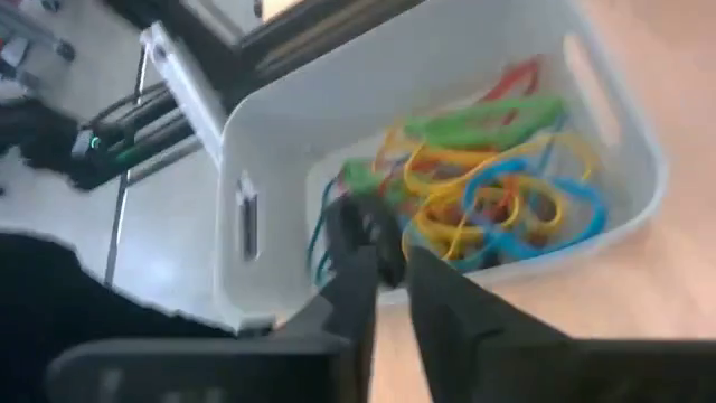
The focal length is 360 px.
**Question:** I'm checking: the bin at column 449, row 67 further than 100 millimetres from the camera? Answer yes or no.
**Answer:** Yes

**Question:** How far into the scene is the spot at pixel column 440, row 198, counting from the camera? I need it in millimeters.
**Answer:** Approximately 195 millimetres.

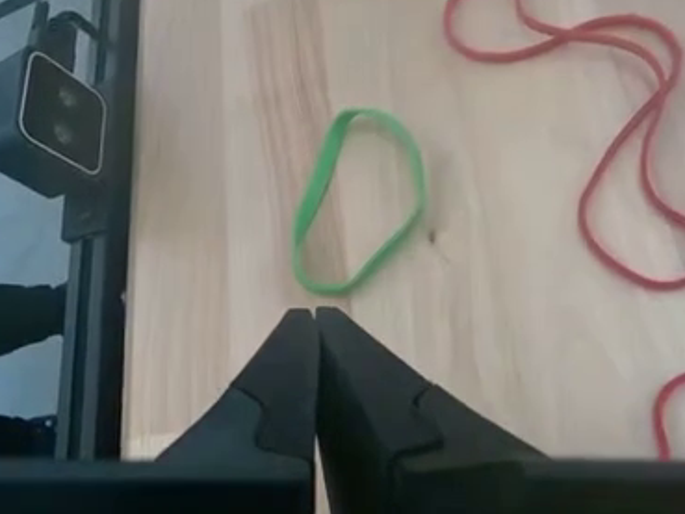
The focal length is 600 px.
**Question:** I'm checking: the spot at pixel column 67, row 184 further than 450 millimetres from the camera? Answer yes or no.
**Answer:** No

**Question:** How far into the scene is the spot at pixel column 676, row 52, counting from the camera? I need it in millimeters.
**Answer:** Approximately 198 millimetres.

